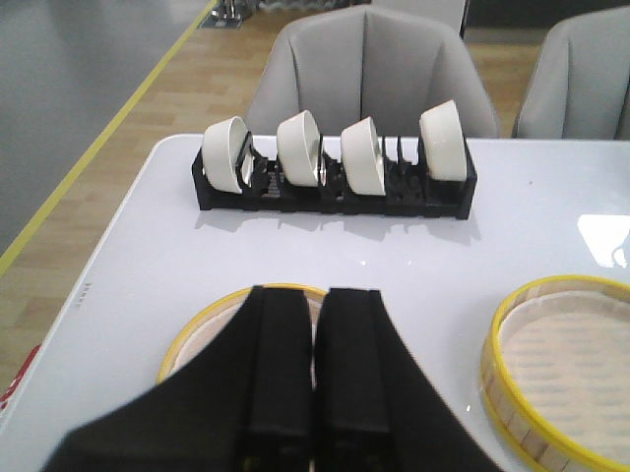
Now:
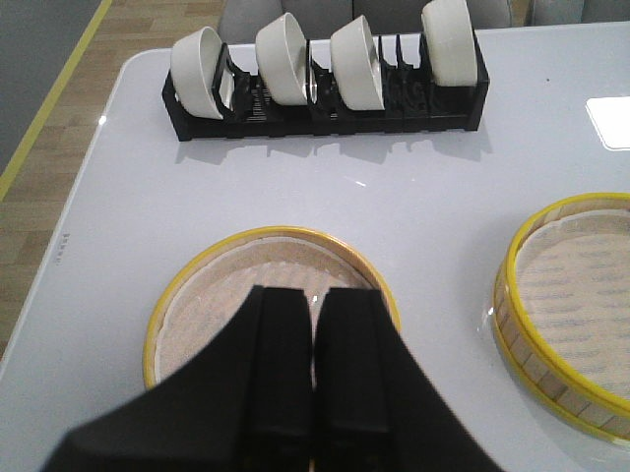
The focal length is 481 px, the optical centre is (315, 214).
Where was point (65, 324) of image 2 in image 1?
[77, 364]
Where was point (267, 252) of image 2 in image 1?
hidden
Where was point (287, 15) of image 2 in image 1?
[306, 112]
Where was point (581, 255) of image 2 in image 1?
[560, 330]
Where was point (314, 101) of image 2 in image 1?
[323, 184]
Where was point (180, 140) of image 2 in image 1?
[201, 208]
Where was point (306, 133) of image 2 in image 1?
[315, 211]
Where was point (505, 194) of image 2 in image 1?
[492, 275]
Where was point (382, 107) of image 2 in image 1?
[383, 193]
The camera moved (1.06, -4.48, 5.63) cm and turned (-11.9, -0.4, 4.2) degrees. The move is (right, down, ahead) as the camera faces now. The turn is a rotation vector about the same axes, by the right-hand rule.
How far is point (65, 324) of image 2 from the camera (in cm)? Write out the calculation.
In image 1: (77, 364)
Lens distortion: small
Without the rotation = (77, 364) rotated by (11.9, 0.4, -4.2) degrees = (99, 275)
Shift in y = 275 - 324 = -49 px
Pixels from centre = 275 - 214 = 61 px
Depth = (focal length × move down - pixels from centre × move ahead) / shift = (481 × (-4.48) - 61 × 5.63) / (-49) = (-2154.88 - 343.43) / (-49) = -2498.31 / (-49) = 51.0 cm
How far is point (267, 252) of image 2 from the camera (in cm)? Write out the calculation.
In image 1: hidden, so can't triangulate
Depth by eye ≈ 49.6 cm
